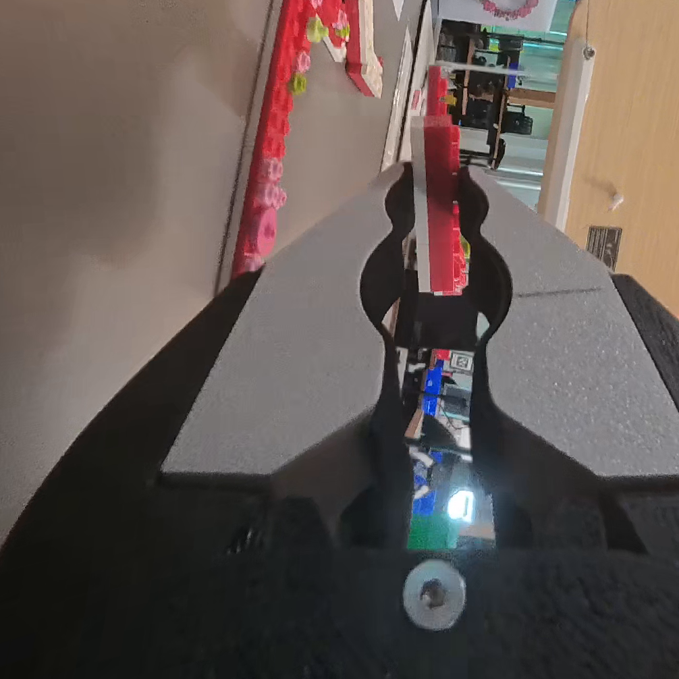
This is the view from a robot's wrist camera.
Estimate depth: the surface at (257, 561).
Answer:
6.1 cm.
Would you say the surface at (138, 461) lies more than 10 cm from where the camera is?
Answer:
No.
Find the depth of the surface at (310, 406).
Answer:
7.8 cm.
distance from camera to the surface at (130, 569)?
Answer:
6.7 cm.
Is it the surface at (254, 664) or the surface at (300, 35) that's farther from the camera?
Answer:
The surface at (300, 35).
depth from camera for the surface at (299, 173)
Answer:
22.7 cm.
